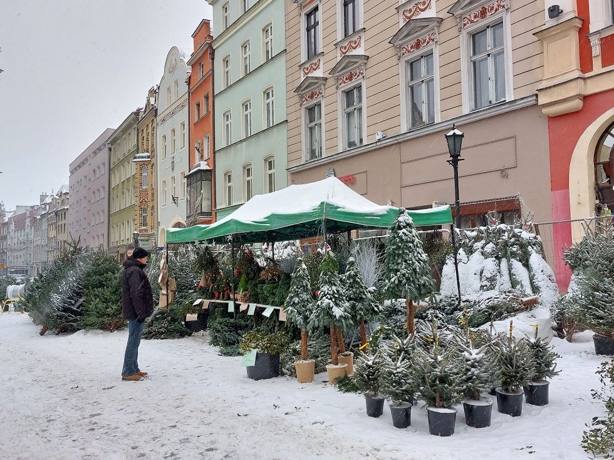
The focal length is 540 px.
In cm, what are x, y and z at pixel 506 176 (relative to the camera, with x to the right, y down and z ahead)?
(459, -122, 1252)

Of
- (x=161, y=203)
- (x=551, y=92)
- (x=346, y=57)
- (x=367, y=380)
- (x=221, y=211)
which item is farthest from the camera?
(x=161, y=203)

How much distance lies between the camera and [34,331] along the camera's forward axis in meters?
14.6

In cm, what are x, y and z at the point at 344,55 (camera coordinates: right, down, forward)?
(123, -575, 1791)

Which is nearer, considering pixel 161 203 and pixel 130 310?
pixel 130 310

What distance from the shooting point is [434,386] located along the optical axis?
4867 mm

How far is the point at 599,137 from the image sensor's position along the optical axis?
1106cm

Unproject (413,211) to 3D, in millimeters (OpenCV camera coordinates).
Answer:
(1951, -332, 9945)

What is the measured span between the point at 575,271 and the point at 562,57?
17.2 feet

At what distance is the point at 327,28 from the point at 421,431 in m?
16.7

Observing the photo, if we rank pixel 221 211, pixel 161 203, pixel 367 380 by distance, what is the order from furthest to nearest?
pixel 161 203 > pixel 221 211 > pixel 367 380

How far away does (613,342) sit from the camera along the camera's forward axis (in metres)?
7.21

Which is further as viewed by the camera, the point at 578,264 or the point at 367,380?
the point at 578,264

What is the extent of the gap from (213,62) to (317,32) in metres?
10.5

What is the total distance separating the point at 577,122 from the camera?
1124 cm

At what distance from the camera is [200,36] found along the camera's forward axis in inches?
1251

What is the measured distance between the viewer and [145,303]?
7762 millimetres

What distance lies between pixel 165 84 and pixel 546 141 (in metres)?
30.5

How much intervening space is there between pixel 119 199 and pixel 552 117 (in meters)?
42.7

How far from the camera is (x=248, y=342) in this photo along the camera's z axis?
7562 mm

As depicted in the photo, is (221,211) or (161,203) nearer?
(221,211)

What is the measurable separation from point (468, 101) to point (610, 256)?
6.89 metres

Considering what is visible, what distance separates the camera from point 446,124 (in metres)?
14.0
